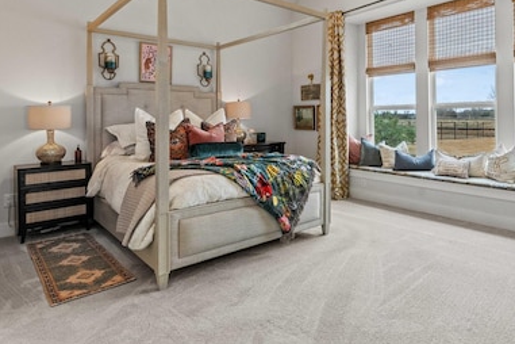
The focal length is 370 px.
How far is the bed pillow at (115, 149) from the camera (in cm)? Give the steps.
Edge pixels: (101, 151), (134, 147)
Real span ≈ 35.8 cm
Span in pixels = √((134 - 101)² + (151 - 147)²) = 33 px
Depth = focal length · real span / span in pixels = 370 · 35.8 / 33 = 401.4 cm
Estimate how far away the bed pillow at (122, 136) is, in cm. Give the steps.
Edge pixels: (105, 128), (134, 128)
Real span ≈ 32.2 cm
Span in pixels = 134 - 105 = 29 px
Depth = focal length · real span / span in pixels = 370 · 32.2 / 29 = 410.8 cm
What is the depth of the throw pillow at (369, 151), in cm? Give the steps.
Edge pixels: (364, 138), (364, 166)
Real span ≈ 38.1 cm
Span in pixels = 166 - 138 = 28 px
Depth = focal length · real span / span in pixels = 370 · 38.1 / 28 = 503.5 cm
